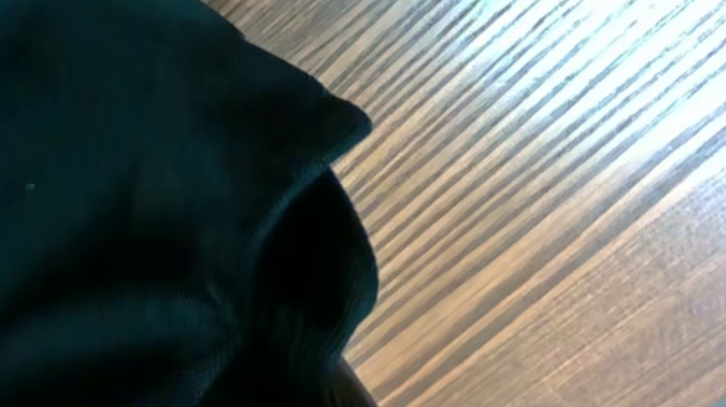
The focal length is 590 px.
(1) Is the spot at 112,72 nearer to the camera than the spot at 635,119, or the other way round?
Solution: the spot at 112,72
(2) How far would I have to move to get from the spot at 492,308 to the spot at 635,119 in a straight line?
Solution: 92 mm
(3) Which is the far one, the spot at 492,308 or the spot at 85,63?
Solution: the spot at 492,308
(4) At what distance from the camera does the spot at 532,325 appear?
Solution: 268 mm
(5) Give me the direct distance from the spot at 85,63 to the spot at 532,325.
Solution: 209 mm
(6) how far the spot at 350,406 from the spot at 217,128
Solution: 123 mm
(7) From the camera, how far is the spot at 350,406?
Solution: 72 mm
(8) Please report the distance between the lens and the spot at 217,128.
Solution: 176 mm
